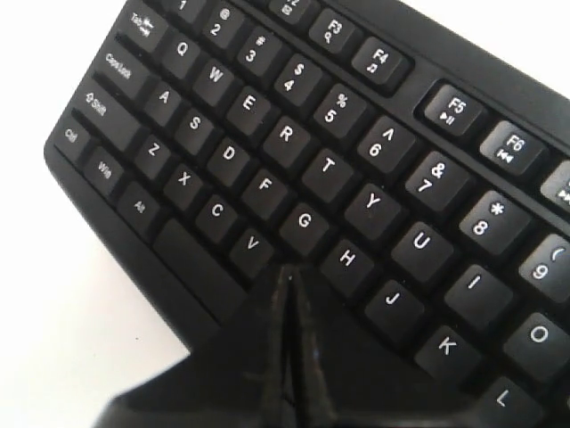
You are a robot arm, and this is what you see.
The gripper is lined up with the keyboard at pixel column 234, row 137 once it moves 2 cm to the left and 4 cm up.
